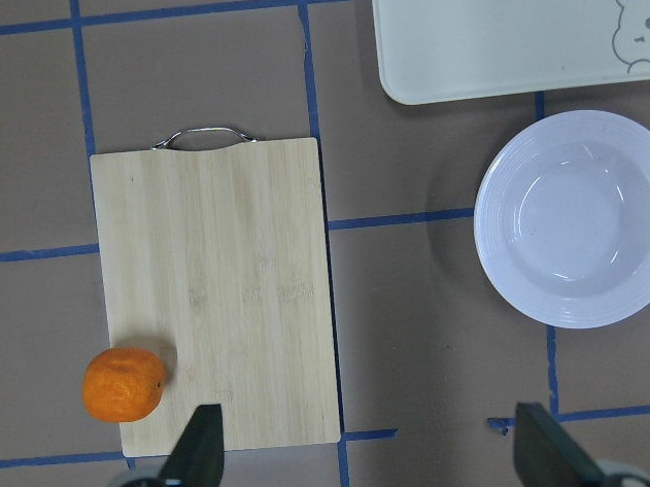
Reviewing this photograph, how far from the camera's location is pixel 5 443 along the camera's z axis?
54.3cm

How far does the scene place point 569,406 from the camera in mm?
531

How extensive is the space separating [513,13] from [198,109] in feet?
1.13

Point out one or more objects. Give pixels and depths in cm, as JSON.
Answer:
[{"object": "orange", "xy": [124, 383], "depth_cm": 45.7}]

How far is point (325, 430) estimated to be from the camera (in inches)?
20.69

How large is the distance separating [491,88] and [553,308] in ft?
0.79

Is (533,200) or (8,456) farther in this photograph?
(8,456)

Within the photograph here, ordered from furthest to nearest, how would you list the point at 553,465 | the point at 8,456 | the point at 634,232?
the point at 8,456, the point at 634,232, the point at 553,465

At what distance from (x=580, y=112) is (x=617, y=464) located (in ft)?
1.29

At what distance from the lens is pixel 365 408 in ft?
1.75

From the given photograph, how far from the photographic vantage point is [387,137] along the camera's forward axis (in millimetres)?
510

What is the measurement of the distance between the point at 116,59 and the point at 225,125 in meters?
0.13

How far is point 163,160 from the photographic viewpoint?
509 mm

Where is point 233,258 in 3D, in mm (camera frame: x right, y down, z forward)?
(-98, 17, 514)

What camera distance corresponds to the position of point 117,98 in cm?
51.0

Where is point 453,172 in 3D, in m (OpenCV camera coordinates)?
(0.138, -0.076, 0.513)

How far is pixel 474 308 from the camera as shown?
52.4 centimetres

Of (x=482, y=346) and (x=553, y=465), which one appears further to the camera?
(x=482, y=346)
